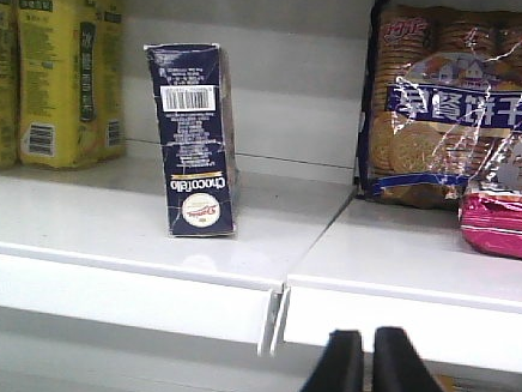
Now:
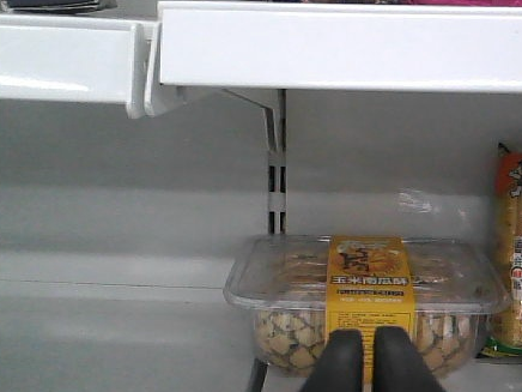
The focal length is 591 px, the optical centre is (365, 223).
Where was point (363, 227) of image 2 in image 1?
hidden
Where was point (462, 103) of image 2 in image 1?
hidden
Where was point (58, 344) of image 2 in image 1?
out of view
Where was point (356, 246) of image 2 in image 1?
hidden
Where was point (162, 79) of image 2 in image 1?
[285, 338]
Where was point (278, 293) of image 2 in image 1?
out of view
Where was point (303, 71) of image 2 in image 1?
hidden
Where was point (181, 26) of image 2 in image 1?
[303, 302]
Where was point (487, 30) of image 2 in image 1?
out of view
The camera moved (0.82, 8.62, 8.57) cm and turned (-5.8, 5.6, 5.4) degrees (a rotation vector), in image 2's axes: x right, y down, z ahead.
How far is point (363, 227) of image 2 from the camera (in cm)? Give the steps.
Match in image 1: hidden, so can't triangulate
Estimated depth ≈ 61.6 cm
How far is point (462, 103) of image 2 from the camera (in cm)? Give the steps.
Match in image 1: hidden, so can't triangulate
Estimated depth ≈ 57.5 cm
